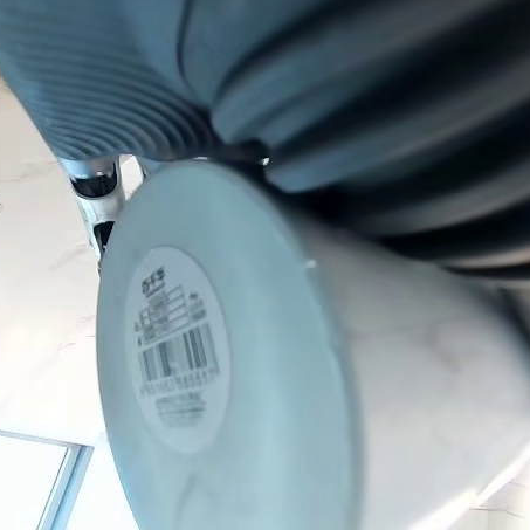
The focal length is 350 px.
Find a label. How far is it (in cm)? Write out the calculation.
Location: (177, 342)
Edge pixels: (166, 248), (189, 453)
Size in the image = √((189 - 166)² + (453 - 248)²) = 206 px
Physical size ≈ 4.5 cm
Distance from the camera = focal length × physical size / size in the image = 350 × 4.5 / 206 = 7.6 cm
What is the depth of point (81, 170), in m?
0.096
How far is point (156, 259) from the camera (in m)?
0.084
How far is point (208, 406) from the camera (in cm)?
7.2
